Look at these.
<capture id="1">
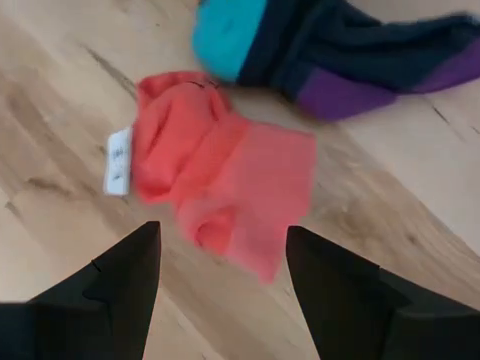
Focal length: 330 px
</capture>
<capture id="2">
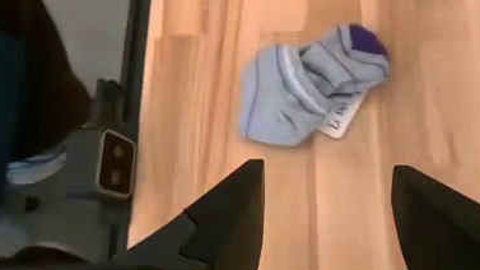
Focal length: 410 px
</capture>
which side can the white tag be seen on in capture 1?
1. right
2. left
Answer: 2
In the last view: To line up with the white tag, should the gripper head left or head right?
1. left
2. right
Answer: 2
